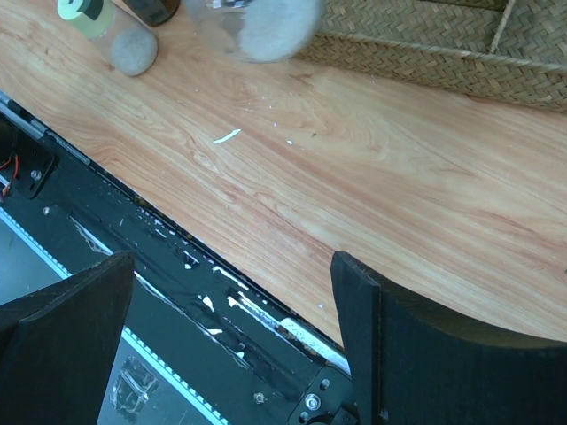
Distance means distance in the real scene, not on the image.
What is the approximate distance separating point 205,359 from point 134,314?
0.10 m

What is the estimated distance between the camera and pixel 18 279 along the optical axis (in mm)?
460

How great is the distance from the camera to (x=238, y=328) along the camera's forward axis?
37.4 cm

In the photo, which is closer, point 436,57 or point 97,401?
point 97,401

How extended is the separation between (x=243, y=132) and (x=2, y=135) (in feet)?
1.10

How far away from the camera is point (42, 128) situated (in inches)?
19.88

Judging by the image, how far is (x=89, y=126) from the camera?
47.2 cm

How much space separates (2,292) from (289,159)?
0.41 meters

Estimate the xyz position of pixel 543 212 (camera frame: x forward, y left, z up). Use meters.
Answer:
(0.322, -0.206, 0.000)

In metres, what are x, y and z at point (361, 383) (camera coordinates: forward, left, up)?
(0.116, -0.023, -0.051)

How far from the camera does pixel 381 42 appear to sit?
319 mm

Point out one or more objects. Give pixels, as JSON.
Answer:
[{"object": "yellow-capped jar", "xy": [87, 9]}]

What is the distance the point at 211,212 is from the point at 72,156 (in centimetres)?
22.5

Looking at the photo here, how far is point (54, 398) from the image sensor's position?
3.33 inches

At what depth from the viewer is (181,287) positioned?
1.305 feet

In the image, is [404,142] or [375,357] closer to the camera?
[375,357]

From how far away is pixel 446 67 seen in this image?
319 mm

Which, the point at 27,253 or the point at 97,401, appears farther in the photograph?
the point at 27,253
